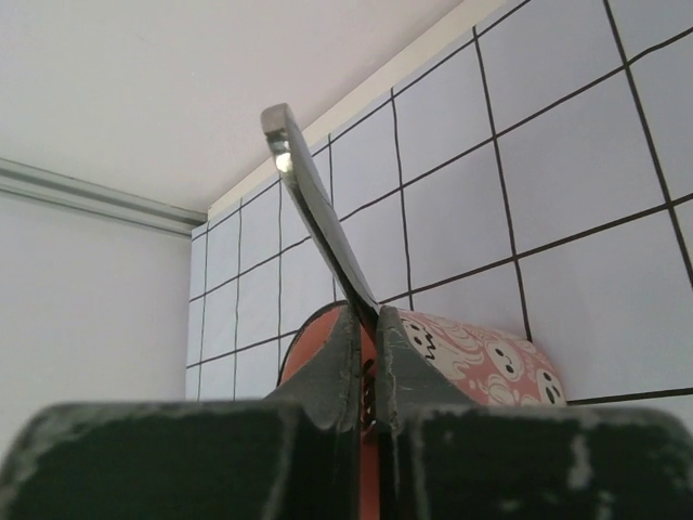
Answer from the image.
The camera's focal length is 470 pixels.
please estimate depth for the surface at (565,340)
Options: 0.23 m | 0.49 m | 1.04 m
0.23 m

is the surface at (191,346) closer than 0.2 m to the camera
Options: No | Yes
No

I'd like the distance from the camera to the surface at (473,216).
Options: 1.04 m | 0.45 m | 0.29 m | 0.68 m
0.29 m

What's the straight distance from the surface at (80,245) over to the surface at (528,93)?
Options: 0.26 m | 0.53 m | 0.13 m
0.53 m

As seen in the photo, which lies farther from the camera: the surface at (528,93) or the surface at (153,226)?
Options: the surface at (528,93) | the surface at (153,226)
the surface at (153,226)

Using depth, how far is the surface at (565,340) from the surface at (153,226)?
Options: 0.82 m | 1.22 m | 0.56 m
0.56 m

Guess how far the surface at (80,245) is from the lens.
Options: 1.10 m | 3.97 m | 2.09 m | 0.58 m
0.58 m

